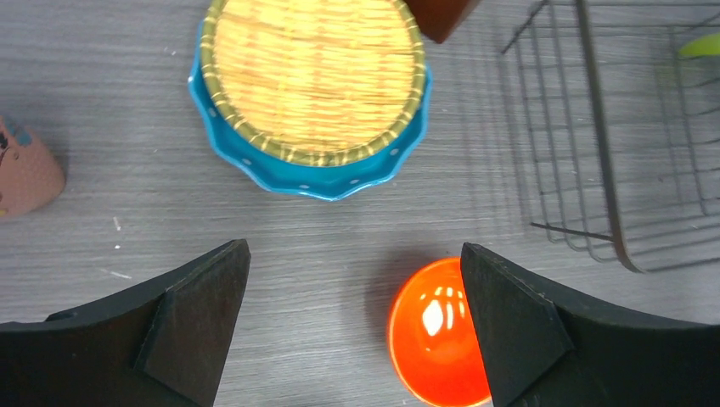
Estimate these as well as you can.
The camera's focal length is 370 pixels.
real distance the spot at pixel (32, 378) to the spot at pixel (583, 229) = 42.0 centimetres
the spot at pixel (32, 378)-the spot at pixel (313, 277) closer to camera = The spot at pixel (32, 378)
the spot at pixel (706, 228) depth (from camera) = 40.6 centimetres
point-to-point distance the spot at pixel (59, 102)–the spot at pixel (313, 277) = 23.9 centimetres
